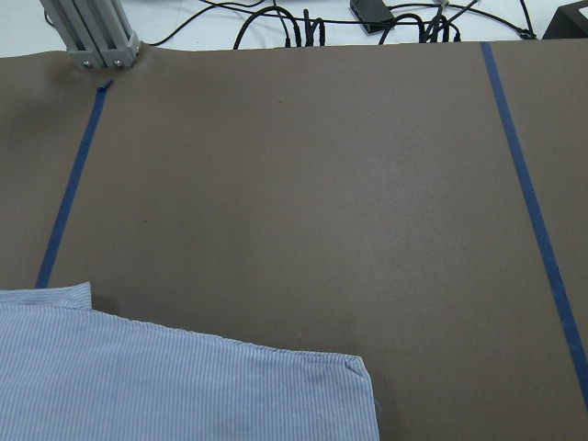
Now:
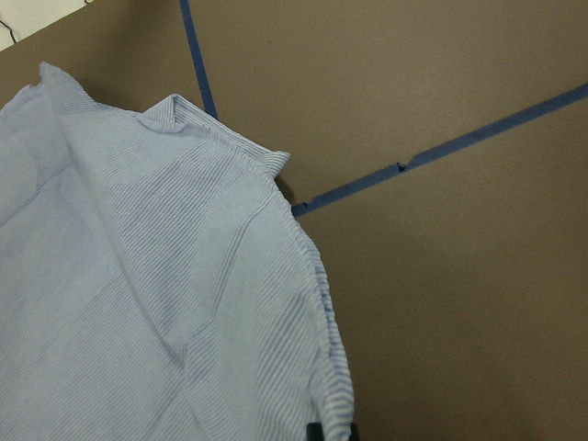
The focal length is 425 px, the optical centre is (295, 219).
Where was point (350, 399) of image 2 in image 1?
out of view
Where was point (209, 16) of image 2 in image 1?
[109, 151]
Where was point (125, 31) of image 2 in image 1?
[24, 119]
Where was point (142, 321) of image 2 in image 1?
out of view
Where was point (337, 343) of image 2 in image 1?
out of view
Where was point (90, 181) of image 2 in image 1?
out of view
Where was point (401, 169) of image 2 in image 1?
out of view
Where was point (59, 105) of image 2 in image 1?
out of view
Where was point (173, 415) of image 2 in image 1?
out of view
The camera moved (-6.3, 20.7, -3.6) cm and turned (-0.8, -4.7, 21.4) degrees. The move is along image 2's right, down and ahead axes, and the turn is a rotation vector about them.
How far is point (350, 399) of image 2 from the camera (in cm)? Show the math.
Match in image 1: out of view, so can't triangulate
Depth ≈ 15.9 cm
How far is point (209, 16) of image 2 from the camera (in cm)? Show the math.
Match in image 1: (109, 151)
Lens distortion: small
Without the rotation = (109, 151) rotated by (0.8, 4.7, -21.4) degrees = (136, 211)
Parallax in y = 211 - 16 = 195 px
Pixels from centre = 211 - 219 = -8 px
Depth = (focal length · move down - pixels from centre · move ahead) / parallax = (425 · 20.7 - (-8) · (-3.6)) / 195 = (8797.5 - 28.8) / 195 = 8768.7 / 195 = 45.0 cm
